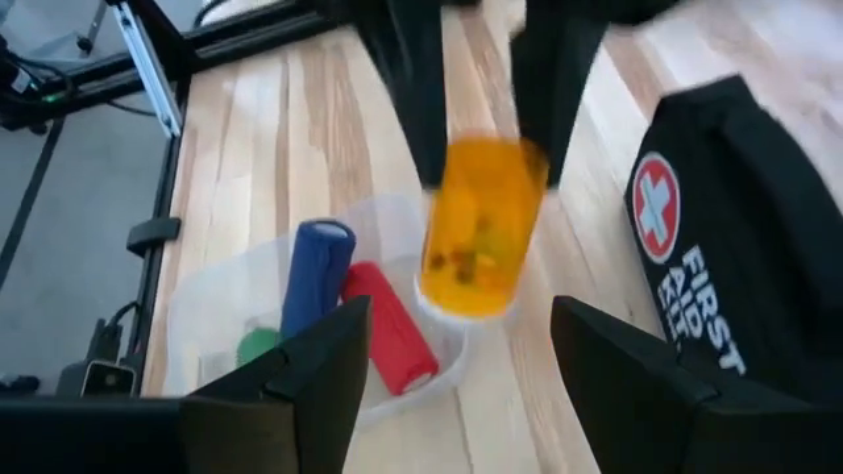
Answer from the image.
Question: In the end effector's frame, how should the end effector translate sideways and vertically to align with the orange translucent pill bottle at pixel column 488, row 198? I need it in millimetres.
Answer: right by 10 millimetres; up by 21 millimetres

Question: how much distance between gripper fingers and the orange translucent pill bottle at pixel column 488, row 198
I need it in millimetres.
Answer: 41 millimetres

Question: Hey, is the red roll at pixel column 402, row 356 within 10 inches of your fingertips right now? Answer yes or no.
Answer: yes

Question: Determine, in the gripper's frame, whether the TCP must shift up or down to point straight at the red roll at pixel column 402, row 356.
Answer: down

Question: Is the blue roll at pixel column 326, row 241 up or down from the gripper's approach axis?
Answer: down

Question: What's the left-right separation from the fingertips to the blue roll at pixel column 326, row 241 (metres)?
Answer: left by 0.077 metres

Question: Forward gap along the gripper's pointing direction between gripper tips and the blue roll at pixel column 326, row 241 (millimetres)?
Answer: 175 millimetres

